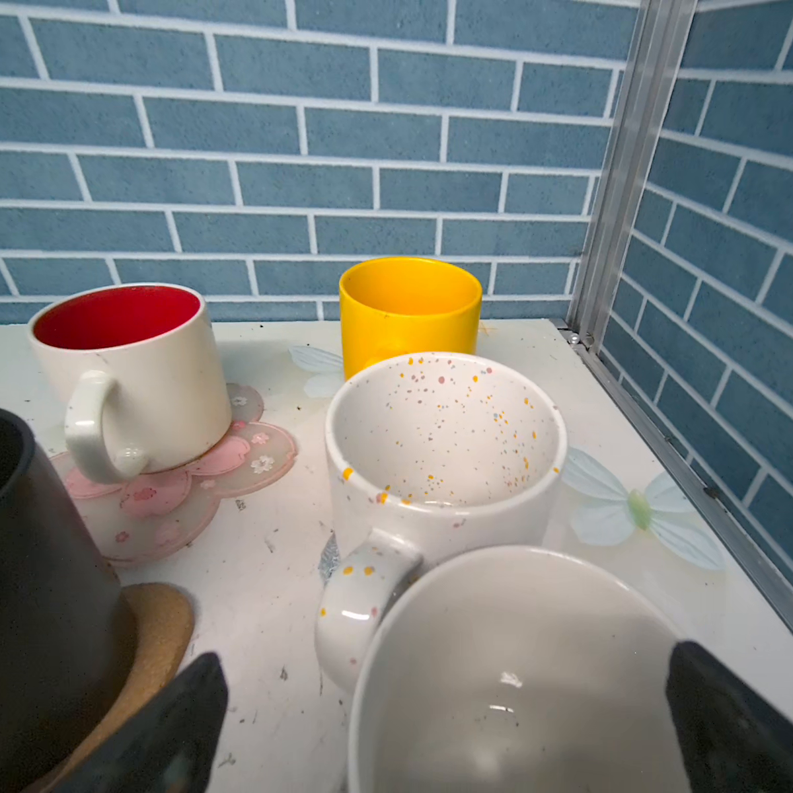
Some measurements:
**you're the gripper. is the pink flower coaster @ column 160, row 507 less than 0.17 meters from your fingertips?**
no

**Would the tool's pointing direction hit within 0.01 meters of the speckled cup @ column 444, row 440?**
no

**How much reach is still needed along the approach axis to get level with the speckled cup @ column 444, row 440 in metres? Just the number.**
0.133

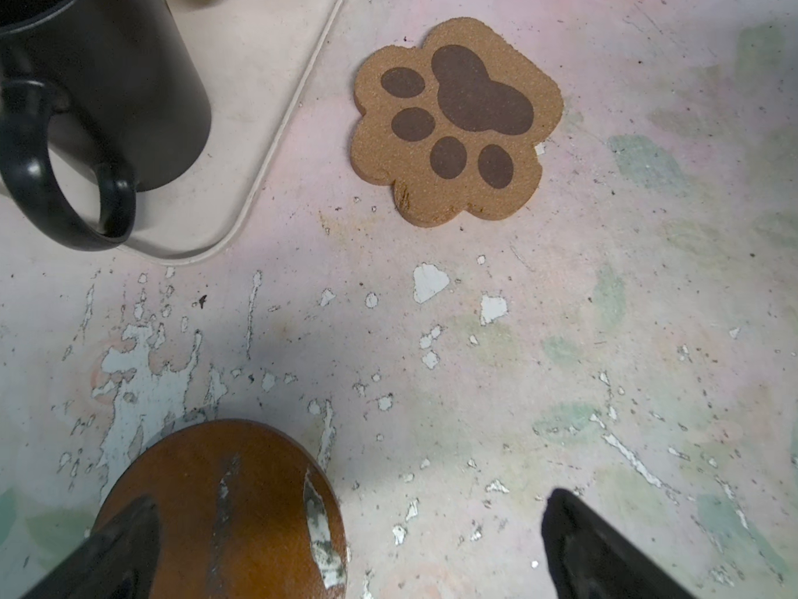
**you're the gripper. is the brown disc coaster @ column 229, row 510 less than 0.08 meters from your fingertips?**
no

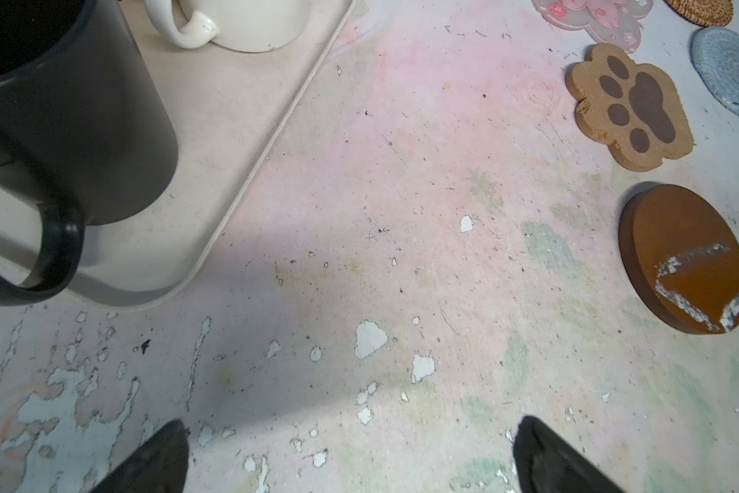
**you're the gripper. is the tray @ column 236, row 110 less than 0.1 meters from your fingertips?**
no

